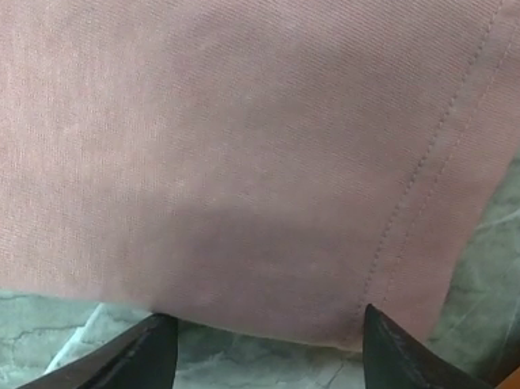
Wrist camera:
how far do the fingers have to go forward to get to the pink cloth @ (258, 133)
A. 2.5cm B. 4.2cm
A. 2.5cm
